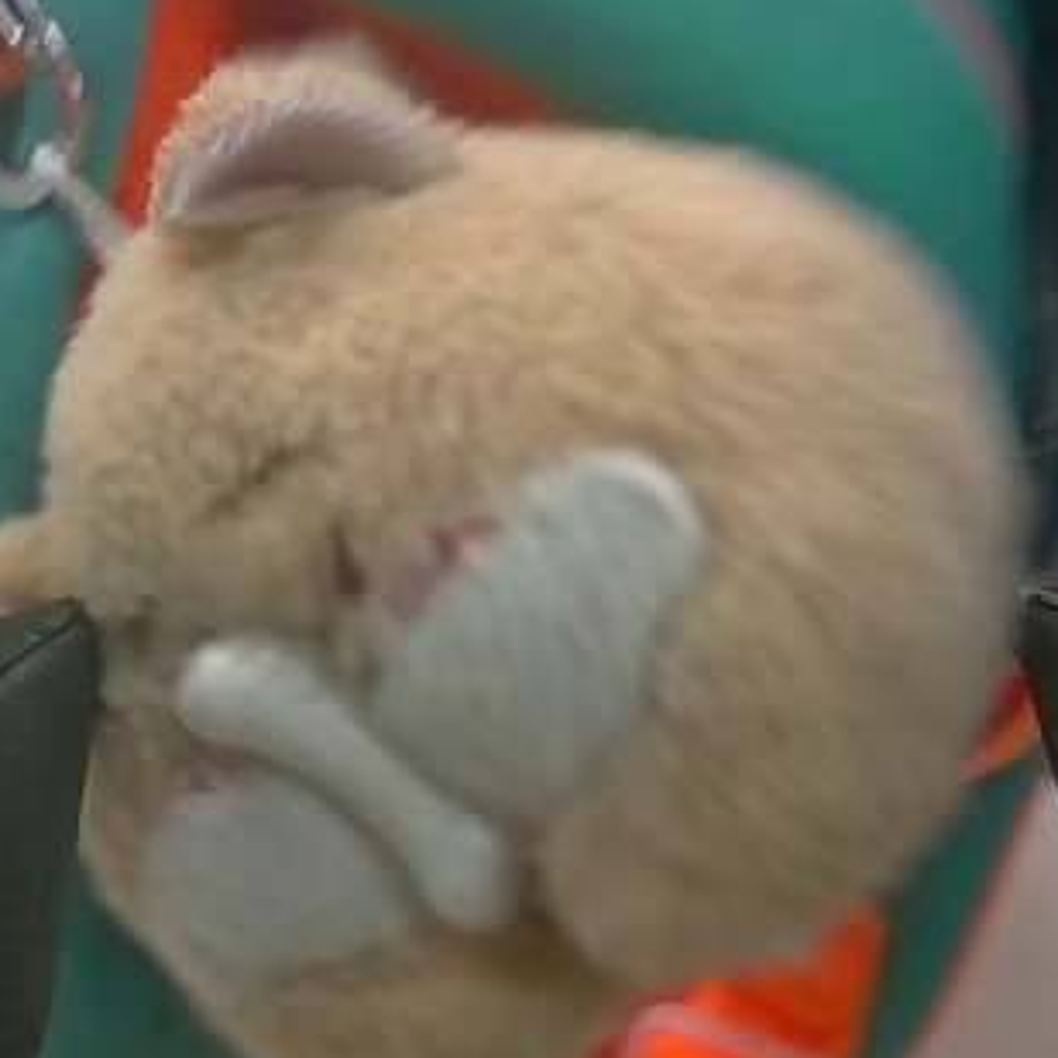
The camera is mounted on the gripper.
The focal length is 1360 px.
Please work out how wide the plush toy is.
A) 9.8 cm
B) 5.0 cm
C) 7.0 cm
C
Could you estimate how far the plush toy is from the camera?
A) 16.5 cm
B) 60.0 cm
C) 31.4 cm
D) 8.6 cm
D
